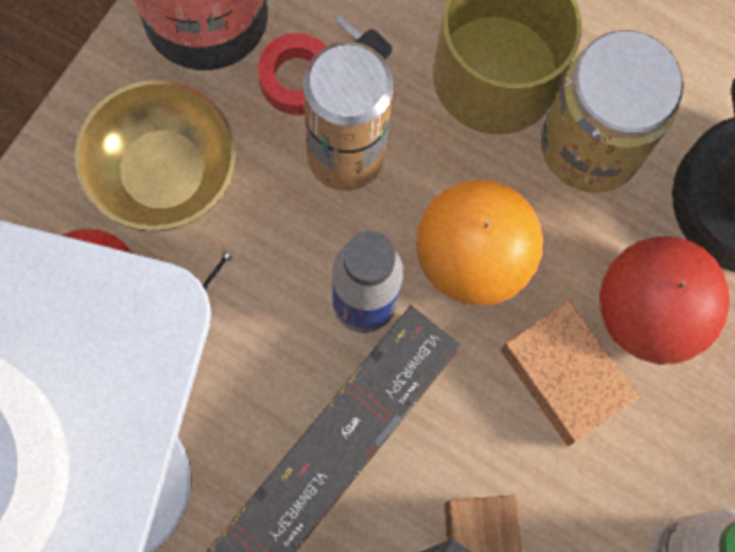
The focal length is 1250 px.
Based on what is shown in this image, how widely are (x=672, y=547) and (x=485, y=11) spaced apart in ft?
1.27

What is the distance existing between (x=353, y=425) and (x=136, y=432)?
274 mm

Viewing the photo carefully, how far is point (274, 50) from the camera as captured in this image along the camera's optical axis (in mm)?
861

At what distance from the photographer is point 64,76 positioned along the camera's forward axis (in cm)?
87.2

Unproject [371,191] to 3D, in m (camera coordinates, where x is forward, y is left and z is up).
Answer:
(0.859, -0.002, 0.058)

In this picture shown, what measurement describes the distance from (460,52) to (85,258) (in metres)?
0.41

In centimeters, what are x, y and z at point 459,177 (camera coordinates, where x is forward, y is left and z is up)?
(86.3, -6.3, 6.8)

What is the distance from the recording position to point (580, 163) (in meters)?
0.81

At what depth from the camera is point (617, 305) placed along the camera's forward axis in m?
0.78

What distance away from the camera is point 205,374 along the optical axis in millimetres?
825

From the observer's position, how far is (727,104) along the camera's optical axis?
2.895 ft

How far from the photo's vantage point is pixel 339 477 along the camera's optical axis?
777 mm

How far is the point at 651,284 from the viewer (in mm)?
771

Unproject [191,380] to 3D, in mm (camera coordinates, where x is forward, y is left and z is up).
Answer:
(533, 74, -44)

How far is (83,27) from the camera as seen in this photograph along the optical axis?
1.61 metres
